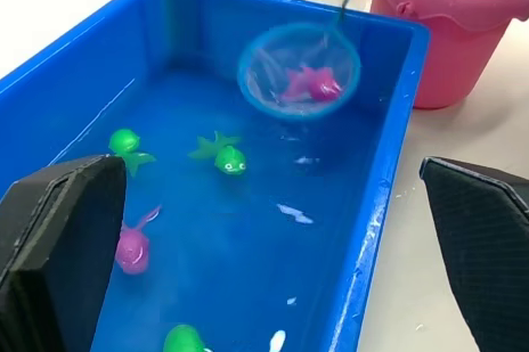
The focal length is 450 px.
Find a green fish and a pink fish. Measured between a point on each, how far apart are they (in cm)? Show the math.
Green fish: pixel (229, 157), depth ≈ 26.2 cm
Pink fish: pixel (317, 83), depth ≈ 27.2 cm
Gap across the image ≈ 7.0 cm
Depth gap = 27.2 - 26.2 = 1.0 cm
Straight-line distance = √(gap across the image² + depth gap²) = √(7.0² + 1.0²) = 7.1 cm
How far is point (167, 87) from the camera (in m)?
0.322
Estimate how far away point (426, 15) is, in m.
0.277
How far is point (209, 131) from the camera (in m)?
0.291
